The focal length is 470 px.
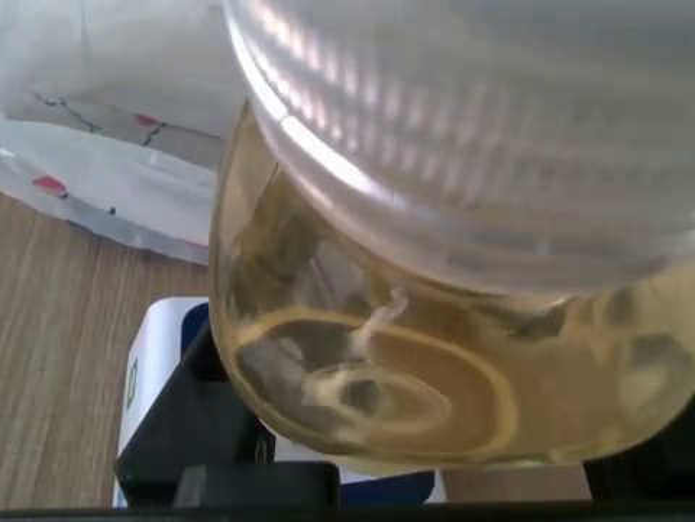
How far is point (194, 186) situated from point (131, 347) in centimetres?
8.2

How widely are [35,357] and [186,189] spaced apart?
98 mm

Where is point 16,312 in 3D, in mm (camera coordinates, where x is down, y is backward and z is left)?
(21, -195, 133)

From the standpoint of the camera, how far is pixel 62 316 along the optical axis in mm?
202

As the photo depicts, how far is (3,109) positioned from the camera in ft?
0.751

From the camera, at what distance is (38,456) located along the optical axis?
17.0cm

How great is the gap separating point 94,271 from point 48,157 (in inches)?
2.45

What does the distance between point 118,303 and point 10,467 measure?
0.073 m

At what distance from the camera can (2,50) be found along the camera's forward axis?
0.700 ft

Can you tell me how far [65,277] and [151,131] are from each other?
0.127 m

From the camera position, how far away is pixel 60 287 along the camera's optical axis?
208 mm

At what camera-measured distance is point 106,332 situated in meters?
0.205

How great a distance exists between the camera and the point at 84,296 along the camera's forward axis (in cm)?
21.1

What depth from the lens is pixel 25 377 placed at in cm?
18.3

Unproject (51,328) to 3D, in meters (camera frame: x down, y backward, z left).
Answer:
(0.027, -0.197, 0.120)

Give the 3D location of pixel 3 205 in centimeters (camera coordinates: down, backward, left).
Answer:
(-2.5, -22.0, 15.5)

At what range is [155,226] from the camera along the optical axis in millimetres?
246

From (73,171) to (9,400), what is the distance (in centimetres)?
11.0
